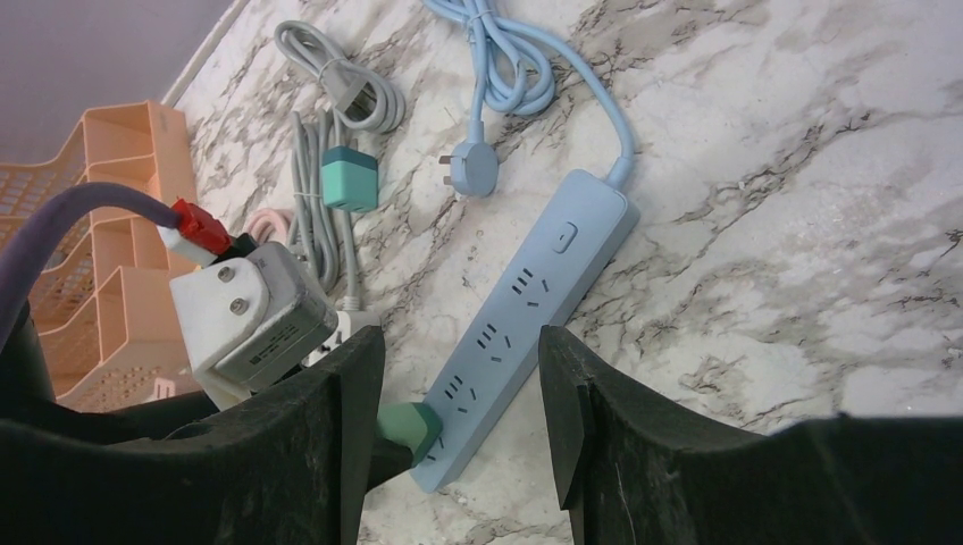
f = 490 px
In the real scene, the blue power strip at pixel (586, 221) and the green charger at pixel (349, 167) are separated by 8 inches, point to point.
